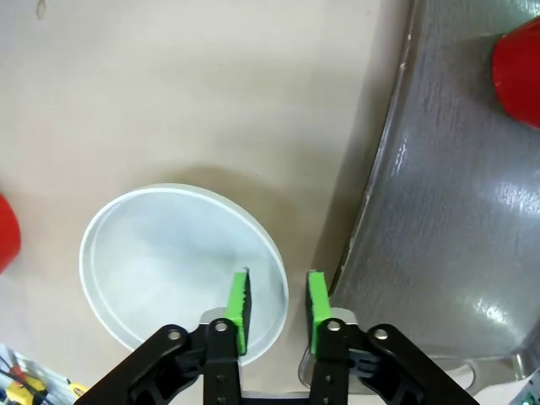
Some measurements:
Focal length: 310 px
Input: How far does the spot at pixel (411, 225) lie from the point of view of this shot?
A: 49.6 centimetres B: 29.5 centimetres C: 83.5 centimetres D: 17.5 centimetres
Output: D
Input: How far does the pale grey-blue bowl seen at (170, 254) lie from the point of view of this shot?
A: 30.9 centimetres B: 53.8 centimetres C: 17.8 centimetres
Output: C
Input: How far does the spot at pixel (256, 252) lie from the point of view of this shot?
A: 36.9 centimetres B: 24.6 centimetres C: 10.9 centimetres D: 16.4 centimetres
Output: D
